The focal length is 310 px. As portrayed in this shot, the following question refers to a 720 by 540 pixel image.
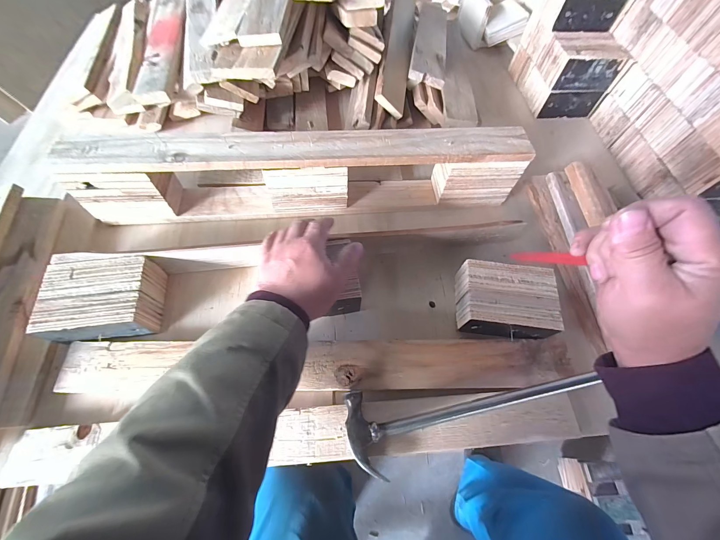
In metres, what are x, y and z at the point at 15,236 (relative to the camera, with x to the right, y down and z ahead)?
(-0.498, -0.048, 0.451)

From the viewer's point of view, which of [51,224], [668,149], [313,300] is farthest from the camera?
[668,149]

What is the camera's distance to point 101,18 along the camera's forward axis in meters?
0.763

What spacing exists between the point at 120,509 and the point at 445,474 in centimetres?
93.4

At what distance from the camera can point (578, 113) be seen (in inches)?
26.60

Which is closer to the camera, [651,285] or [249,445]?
[651,285]

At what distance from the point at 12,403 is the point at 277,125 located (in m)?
0.566

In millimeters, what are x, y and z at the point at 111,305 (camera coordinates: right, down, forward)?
(-307, 44, 385)

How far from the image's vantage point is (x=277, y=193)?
47.3 cm

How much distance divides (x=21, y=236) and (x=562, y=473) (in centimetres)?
135.5

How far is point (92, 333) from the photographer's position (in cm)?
39.7

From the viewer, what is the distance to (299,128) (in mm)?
615

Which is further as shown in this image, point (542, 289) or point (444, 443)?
point (542, 289)

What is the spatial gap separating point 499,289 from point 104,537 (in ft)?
1.393

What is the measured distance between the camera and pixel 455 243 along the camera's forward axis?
0.501 meters

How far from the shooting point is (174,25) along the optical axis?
22.78 inches

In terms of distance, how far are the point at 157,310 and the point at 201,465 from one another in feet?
0.953

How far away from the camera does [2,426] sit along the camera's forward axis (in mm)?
365

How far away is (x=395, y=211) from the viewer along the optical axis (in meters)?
0.536

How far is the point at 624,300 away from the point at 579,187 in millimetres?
340

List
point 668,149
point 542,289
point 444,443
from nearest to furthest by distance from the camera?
point 444,443 → point 542,289 → point 668,149

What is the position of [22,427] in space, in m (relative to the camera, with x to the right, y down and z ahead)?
(-0.403, 0.188, 0.372)

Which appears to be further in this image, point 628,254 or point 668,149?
point 668,149
